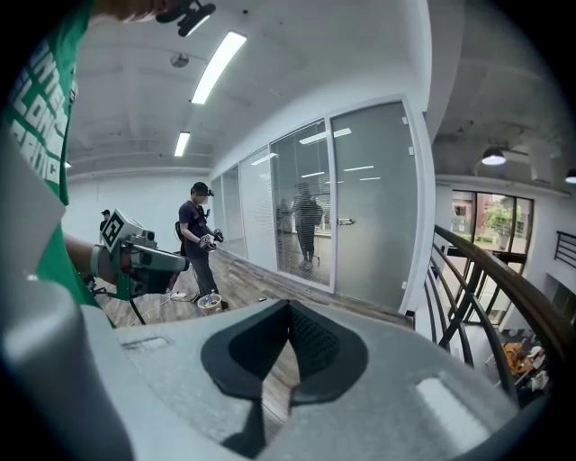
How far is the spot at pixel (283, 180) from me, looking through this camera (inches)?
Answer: Depth: 81.3 inches.
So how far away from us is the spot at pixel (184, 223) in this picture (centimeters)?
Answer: 120.8 centimeters or so.
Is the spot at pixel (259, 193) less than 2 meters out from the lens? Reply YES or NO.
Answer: NO
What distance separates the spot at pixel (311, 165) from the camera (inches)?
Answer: That's 66.7 inches.
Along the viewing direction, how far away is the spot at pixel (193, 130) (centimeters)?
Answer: Maybe 277.3 centimeters.
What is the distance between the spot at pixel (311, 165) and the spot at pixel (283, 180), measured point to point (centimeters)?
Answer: It comes to 54.9 centimeters.
